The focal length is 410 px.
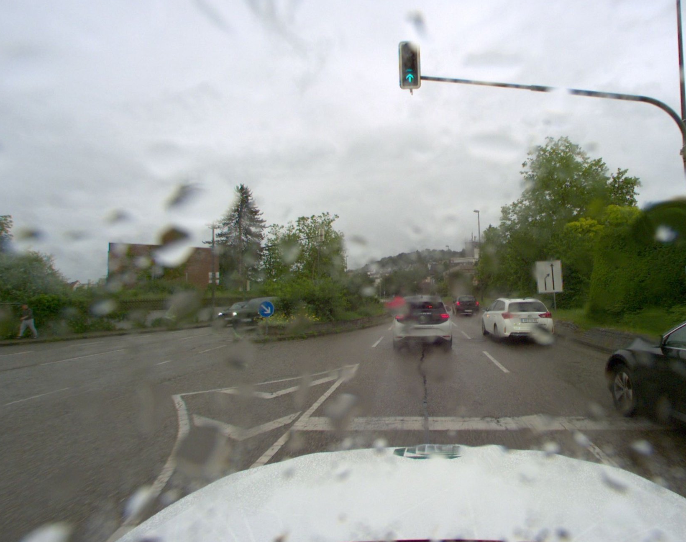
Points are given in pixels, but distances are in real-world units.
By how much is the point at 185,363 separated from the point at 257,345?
2.96 meters

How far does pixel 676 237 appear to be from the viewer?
403 inches

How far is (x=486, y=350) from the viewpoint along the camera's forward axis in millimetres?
10310

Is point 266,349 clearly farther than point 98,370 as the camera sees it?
Yes

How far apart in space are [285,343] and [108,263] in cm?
5372

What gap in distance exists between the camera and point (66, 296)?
80.9ft

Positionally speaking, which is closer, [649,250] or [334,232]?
[649,250]

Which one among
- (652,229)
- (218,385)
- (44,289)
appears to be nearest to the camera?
(218,385)

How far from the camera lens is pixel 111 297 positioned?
27.6m

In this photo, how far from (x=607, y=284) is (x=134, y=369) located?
14.2m

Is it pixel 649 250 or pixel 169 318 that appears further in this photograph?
pixel 169 318

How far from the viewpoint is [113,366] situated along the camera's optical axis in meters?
10.7

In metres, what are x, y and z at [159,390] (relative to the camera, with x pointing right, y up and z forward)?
(-3.00, -2.02, 7.53)

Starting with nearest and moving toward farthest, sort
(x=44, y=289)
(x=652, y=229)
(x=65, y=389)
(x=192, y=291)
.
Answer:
1. (x=65, y=389)
2. (x=652, y=229)
3. (x=44, y=289)
4. (x=192, y=291)

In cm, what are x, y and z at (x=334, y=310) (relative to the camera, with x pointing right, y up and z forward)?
(-23, -173, 1828)

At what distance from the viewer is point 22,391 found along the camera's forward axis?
26.8ft

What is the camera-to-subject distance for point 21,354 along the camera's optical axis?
1438cm

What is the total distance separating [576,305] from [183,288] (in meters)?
29.2

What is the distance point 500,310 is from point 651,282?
14.9 feet

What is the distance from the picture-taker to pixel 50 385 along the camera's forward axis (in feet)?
28.2

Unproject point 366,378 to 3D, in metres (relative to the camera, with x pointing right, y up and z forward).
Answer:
(0.48, -1.97, 7.47)

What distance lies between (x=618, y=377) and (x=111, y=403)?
23.7ft

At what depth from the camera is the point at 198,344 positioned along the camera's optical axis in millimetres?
15000
